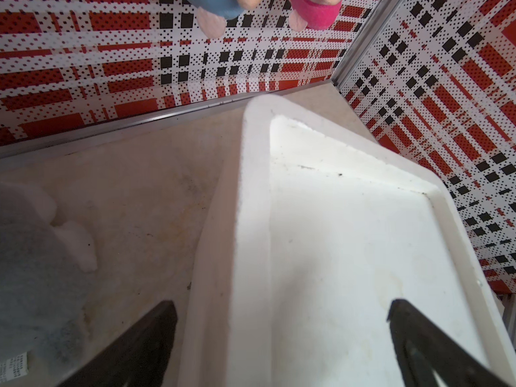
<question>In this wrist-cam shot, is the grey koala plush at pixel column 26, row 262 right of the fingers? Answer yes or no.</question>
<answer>No.</answer>
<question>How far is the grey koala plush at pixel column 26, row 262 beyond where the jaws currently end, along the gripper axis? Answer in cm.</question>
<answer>7.7</answer>
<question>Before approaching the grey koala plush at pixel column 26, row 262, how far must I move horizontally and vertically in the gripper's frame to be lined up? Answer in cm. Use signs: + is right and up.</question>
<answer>(-21.2, -5.0)</answer>
